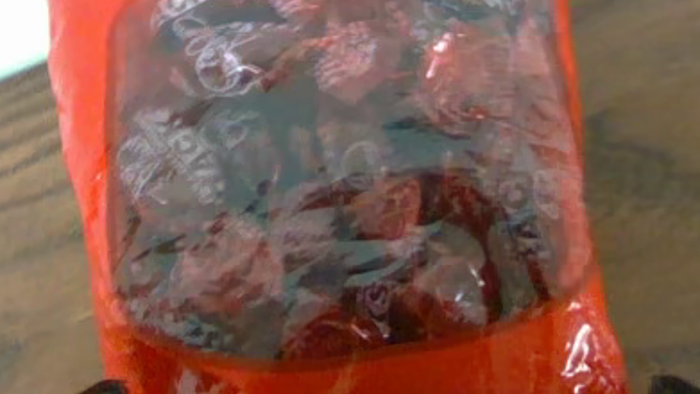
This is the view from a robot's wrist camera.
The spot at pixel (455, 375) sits 0.081 m from the camera.
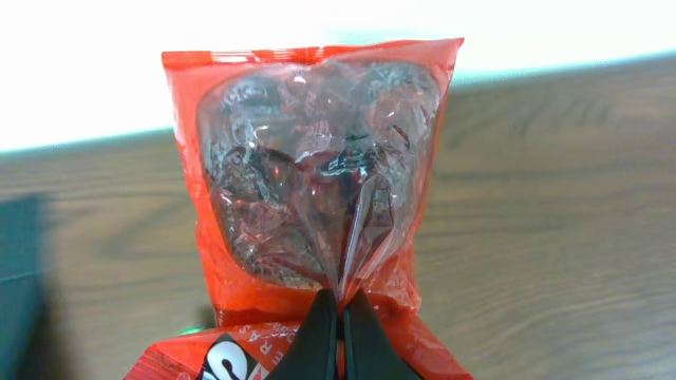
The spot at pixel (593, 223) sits 0.324 m from the camera.
